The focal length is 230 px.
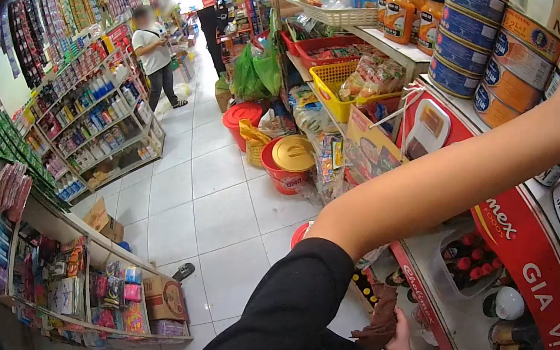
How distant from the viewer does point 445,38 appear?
7.71 inches

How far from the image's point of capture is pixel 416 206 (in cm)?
13.2

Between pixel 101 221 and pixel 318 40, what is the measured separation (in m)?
1.930

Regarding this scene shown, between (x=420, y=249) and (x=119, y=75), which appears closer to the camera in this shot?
(x=420, y=249)

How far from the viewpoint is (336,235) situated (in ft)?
0.573

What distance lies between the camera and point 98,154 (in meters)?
1.915

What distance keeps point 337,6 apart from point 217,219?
5.160 ft

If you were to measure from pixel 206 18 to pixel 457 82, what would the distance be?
272.4 cm

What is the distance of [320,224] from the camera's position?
19.5cm

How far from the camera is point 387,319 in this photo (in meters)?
0.370

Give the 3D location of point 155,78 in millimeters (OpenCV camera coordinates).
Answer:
(-1566, -1167, 2329)

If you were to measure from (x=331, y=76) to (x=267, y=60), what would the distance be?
1.775ft

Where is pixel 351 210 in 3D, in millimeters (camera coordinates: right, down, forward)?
(57, 29, 176)

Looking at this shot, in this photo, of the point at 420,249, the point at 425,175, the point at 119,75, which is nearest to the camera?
the point at 425,175

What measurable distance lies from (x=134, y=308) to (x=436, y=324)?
4.348 feet

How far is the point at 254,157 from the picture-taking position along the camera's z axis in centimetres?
181.0

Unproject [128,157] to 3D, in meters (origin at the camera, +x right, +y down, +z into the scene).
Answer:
(-1.671, -0.202, 2.112)

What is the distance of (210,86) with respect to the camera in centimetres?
305.9

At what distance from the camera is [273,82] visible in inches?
54.53

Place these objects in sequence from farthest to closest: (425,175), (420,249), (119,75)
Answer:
1. (119,75)
2. (420,249)
3. (425,175)

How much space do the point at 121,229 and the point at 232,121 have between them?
144.2cm

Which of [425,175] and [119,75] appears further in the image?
[119,75]
